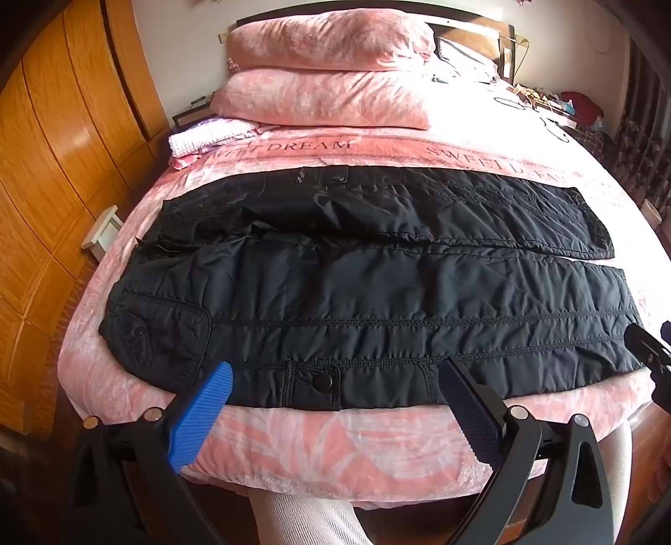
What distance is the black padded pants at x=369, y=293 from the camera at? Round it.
0.29 metres, roughly.

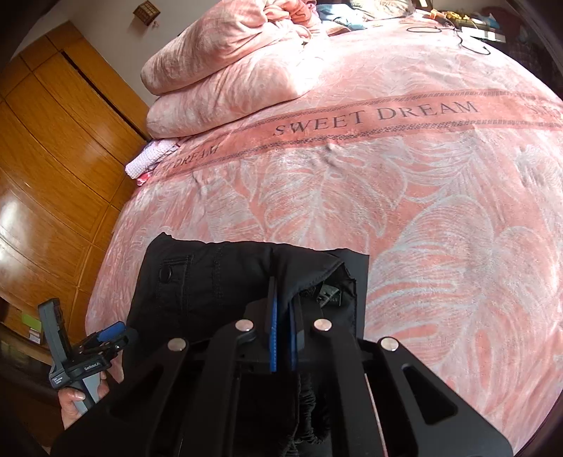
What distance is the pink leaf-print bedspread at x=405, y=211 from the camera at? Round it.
0.22 metres, roughly.

